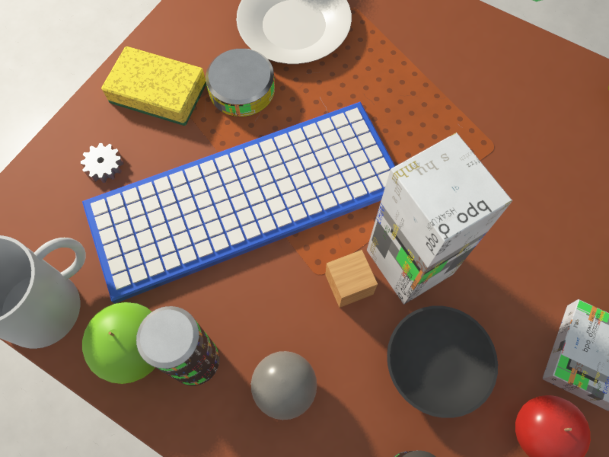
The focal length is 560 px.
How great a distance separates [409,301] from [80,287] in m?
0.368

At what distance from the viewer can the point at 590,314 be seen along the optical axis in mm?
589

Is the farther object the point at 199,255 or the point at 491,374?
the point at 199,255

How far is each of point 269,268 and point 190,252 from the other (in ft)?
0.296

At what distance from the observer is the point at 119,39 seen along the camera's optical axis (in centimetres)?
160.5

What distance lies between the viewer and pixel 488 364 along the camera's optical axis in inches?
22.70

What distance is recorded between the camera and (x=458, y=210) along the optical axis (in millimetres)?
448

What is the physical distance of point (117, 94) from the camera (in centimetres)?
69.3

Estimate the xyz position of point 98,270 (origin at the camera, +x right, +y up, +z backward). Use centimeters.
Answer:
(-23.4, -4.8, -63.8)

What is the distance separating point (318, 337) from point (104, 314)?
0.221m

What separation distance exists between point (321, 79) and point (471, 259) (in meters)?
0.300

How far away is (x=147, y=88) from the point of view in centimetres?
69.3

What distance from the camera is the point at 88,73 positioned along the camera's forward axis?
156.1 centimetres

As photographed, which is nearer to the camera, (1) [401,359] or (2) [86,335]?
(2) [86,335]

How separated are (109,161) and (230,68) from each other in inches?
7.32

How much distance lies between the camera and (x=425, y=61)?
746mm

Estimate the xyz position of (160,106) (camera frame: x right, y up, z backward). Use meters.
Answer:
(-0.176, 0.149, -0.685)

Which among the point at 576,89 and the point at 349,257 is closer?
the point at 349,257

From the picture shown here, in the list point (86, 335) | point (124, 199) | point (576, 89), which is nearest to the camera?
point (86, 335)

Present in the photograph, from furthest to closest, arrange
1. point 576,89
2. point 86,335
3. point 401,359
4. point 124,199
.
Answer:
point 576,89
point 124,199
point 401,359
point 86,335

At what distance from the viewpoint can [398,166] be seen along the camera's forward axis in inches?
18.25

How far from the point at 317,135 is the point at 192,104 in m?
0.164

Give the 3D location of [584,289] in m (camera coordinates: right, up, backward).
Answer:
(0.313, -0.068, -0.629)
